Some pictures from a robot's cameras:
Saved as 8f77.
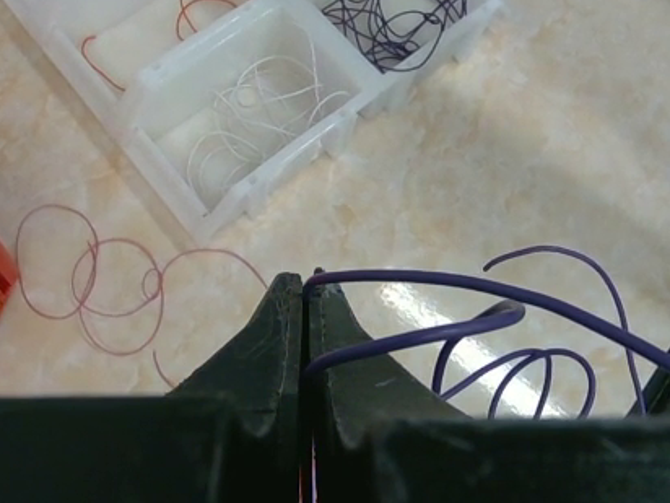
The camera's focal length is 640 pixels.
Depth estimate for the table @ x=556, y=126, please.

around 594 millimeters

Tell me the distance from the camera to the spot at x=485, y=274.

around 546 millimeters

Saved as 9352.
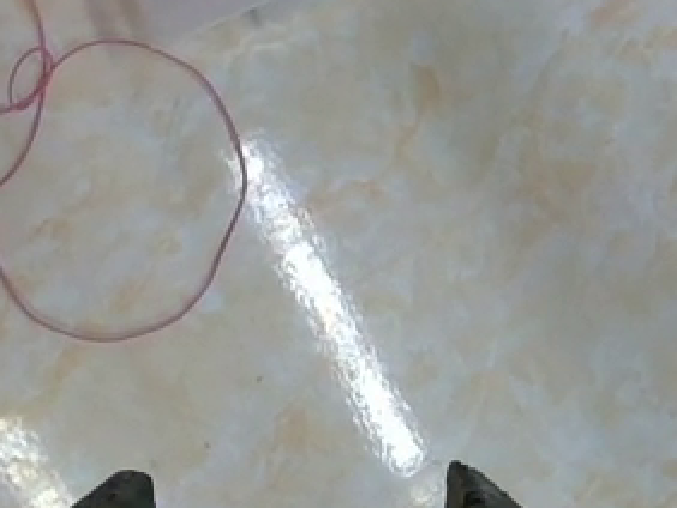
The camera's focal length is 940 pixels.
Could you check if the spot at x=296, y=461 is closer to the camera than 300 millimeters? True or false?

false

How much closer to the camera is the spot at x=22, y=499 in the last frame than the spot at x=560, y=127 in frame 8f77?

239 millimeters

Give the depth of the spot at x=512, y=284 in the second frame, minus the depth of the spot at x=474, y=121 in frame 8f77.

-143 millimeters

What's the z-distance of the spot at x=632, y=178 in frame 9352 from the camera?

around 471 millimeters

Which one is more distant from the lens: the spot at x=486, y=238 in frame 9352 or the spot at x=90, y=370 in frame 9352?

the spot at x=486, y=238 in frame 9352

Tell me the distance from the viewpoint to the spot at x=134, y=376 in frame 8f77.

around 490 millimeters

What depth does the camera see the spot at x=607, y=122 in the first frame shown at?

around 602 millimeters

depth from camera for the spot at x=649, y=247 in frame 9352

around 475 millimeters

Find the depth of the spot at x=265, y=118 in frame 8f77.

around 556 millimeters

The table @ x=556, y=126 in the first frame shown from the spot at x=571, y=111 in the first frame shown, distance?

around 23 millimeters

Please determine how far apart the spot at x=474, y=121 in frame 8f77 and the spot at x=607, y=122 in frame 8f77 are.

around 129 millimeters

